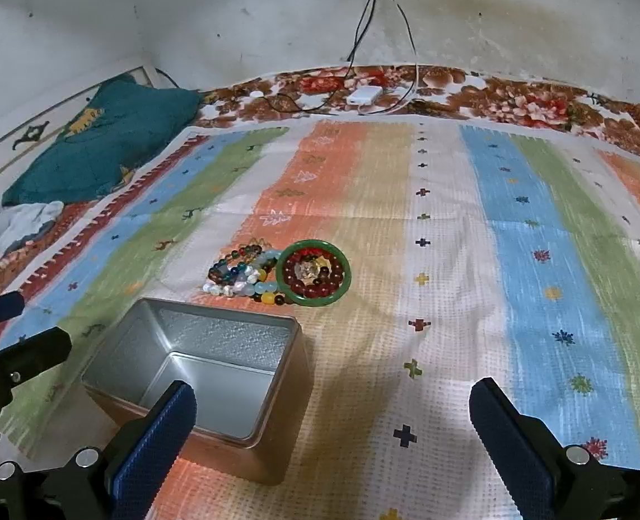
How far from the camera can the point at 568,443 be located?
0.164 metres

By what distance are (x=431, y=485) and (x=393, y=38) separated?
1113 mm

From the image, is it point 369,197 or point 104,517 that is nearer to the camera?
point 104,517

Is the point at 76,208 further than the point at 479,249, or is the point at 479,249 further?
the point at 76,208

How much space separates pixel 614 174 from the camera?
48.3cm

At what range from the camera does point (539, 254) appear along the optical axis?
32.9 cm

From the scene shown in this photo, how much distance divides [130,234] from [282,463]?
0.445 meters

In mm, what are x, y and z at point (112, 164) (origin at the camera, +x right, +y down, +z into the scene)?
(-471, -226, 659)

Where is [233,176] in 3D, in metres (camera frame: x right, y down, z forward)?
(-0.151, -0.148, 0.581)

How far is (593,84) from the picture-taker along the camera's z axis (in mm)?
736

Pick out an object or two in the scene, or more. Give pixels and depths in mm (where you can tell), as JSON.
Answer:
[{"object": "tin", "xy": [205, 373], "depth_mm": 263}, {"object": "bangle", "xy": [315, 272]}, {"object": "bead bracelets", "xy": [244, 275]}]

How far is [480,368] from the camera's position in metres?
0.230

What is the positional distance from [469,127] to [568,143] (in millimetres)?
243

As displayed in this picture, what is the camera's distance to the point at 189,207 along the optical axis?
0.517m

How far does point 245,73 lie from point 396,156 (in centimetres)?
82.2

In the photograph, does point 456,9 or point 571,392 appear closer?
point 571,392

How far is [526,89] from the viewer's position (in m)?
0.778

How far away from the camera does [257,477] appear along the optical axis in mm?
180
